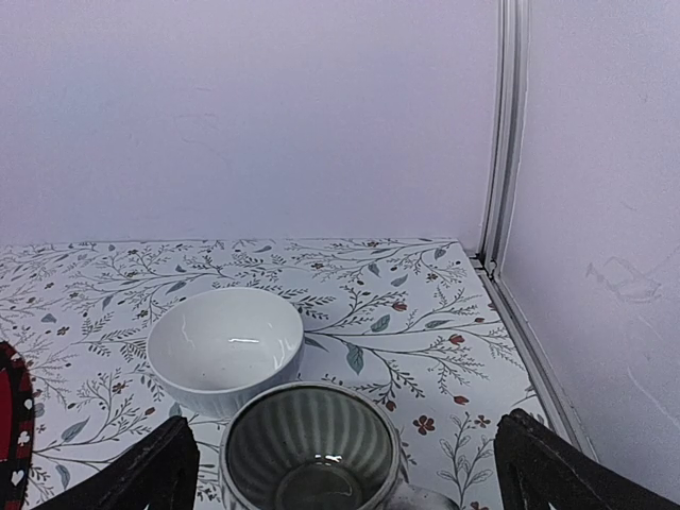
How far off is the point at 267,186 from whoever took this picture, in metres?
0.489 m
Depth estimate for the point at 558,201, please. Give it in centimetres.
33.8 cm
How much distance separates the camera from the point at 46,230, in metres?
0.526 m
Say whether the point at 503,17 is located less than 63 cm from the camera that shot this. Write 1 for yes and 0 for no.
1
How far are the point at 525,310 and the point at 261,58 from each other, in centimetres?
46.4 cm
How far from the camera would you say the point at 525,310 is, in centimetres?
41.7 cm
